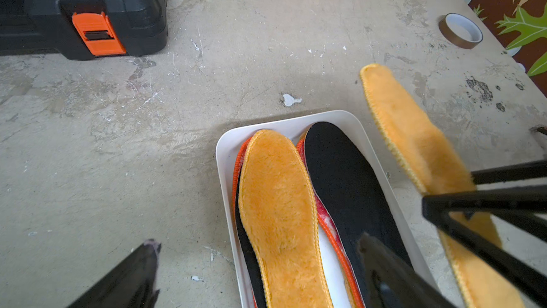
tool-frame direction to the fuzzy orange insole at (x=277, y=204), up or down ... down
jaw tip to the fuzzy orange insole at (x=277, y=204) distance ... 0.12 m
